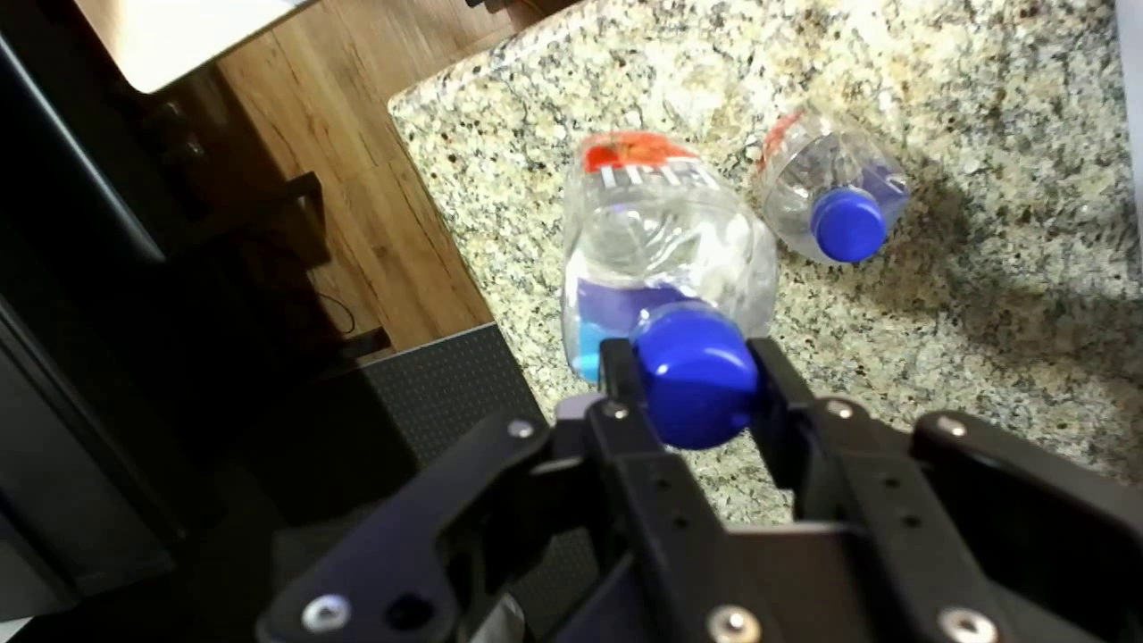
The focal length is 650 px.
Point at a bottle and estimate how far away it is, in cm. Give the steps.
Pixel: (668, 244)
Edge pixels: (565, 268), (776, 272)
Apparent size = sqrt((776 - 565)**2 + (272 - 268)**2) = 211 px
True size ~ 6.6 cm
Depth = focal length * true size / apparent size = 650 * 6.6 / 211 = 20.3 cm
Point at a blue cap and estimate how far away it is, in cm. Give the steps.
Pixel: (846, 221)
Edge pixels: (831, 190), (865, 258)
Apparent size = sqrt((865 - 831)**2 + (258 - 190)**2) = 76 px
True size ~ 3.5 cm
Depth = focal length * true size / apparent size = 650 * 3.5 / 76 = 29.9 cm
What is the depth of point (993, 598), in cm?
7.4
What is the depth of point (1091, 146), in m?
0.419
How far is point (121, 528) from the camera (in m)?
0.975
